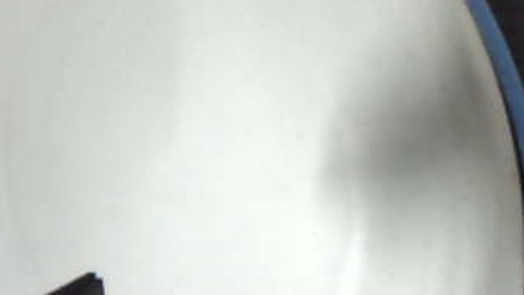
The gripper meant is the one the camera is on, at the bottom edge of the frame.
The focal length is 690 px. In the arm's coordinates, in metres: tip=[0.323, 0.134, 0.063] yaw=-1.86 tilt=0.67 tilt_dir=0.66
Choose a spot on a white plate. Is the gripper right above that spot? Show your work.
White plate: pixel (173, 60)
Where the gripper would land: (430, 268)
Offset right in the picture ≈ -0.072 m
Offset up in the picture ≈ 0.045 m
Picture right, in the arm's axes = (cos(yaw), sin(yaw)) = (cos(-1.86), sin(-1.86)) = (-0.285, -0.958)
Picture up, in the arm's axes = (-sin(yaw), cos(yaw)) = (0.958, -0.285)
Move = offset right × picture right + offset up × picture up = -0.072 × (-0.285, -0.958) + 0.045 × (0.958, -0.285) = (0.064, 0.056) m
Goal = tip + move = (0.323, 0.134) + (0.064, 0.056) = (0.387, 0.190) m
Distance to move = √(0.064² + 0.056²) = 0.085 m
Lined up (within 0.02 m)? 0.085 ≥ 0.02, so no
